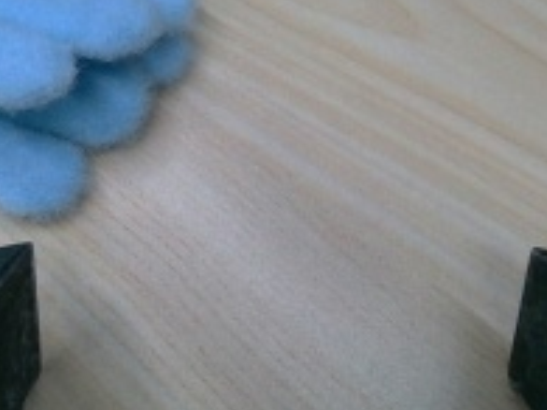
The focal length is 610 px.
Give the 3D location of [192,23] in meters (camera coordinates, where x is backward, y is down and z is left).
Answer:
(-0.143, -0.042, 0.019)

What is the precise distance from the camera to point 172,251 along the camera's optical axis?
11.2 centimetres

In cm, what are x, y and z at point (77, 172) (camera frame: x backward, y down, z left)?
(-11.4, -0.6, 3.7)

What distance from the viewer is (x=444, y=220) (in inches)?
4.74

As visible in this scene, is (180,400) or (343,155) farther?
(343,155)

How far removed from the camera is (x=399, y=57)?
0.14 metres

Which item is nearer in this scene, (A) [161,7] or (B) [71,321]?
(B) [71,321]

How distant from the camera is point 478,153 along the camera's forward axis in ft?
0.43

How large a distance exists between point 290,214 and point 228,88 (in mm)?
34

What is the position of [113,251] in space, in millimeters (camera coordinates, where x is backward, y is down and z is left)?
(-111, 9, 30)

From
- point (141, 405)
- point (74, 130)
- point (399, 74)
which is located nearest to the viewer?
point (141, 405)

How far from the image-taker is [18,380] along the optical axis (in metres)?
0.08

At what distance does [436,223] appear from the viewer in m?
0.12

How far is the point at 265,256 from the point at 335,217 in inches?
0.63

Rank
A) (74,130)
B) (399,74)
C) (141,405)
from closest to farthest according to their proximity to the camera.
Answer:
(141,405) < (74,130) < (399,74)

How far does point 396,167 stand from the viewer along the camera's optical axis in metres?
0.13

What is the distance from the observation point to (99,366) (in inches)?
3.93

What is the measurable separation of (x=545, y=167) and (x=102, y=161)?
0.294 ft

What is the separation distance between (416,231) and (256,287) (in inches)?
1.29

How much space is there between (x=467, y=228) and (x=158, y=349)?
6.2 cm

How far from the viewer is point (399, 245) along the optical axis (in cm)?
11.7

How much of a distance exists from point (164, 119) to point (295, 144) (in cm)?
2.8

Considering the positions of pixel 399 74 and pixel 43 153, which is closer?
pixel 43 153
